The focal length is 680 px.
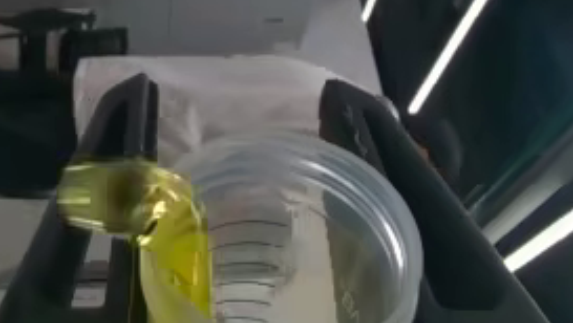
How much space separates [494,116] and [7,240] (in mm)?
3419

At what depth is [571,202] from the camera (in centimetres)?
410.2

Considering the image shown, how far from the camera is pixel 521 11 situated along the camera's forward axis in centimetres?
429.9

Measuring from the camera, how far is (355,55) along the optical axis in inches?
179.24

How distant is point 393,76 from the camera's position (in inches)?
208.24

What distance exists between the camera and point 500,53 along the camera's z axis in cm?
447.7

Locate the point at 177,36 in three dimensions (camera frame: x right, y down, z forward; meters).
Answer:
(-0.590, -0.670, 3.592)

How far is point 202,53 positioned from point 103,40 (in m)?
0.913

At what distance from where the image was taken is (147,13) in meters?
3.387

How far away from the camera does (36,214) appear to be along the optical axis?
74.61 inches

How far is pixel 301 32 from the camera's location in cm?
373.6

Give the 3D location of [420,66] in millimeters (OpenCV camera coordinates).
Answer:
(951, -699, 5121)

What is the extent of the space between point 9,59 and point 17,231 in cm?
157.3

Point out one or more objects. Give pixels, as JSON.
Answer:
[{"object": "tube", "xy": [179, 298]}]
